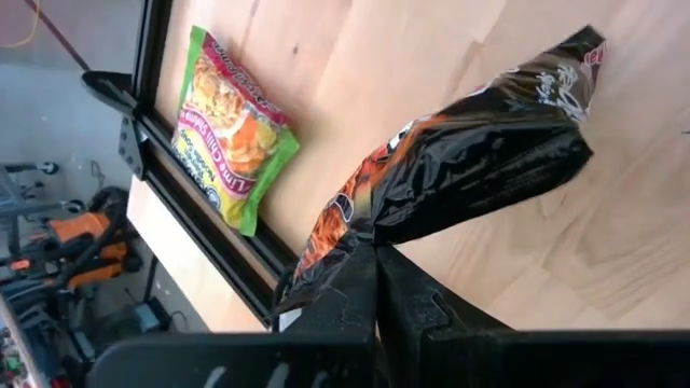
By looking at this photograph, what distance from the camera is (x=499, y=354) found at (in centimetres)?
3.8

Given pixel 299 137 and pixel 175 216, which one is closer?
pixel 299 137

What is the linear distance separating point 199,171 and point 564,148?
11.00 inches

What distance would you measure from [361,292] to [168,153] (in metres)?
0.356

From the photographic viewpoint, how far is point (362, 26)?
0.228 m

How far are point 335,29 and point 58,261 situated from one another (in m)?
2.660

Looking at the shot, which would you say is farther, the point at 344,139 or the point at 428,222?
the point at 344,139

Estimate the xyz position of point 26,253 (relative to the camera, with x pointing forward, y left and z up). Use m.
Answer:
(2.125, 1.978, -0.343)

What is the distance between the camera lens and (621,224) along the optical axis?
0.167m

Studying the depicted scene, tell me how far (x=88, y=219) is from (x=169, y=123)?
8.262ft

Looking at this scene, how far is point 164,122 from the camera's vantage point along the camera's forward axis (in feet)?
1.255

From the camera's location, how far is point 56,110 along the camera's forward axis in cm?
289.4

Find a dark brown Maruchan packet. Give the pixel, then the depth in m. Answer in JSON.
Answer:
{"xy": [473, 151], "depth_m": 0.096}

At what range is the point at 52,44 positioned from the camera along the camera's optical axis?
2689 mm

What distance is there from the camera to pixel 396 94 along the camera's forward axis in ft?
0.732

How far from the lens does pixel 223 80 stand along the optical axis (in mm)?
276

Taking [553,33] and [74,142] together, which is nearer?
[553,33]

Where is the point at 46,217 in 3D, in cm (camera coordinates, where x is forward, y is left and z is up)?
(315.8, 275.5, -17.5)
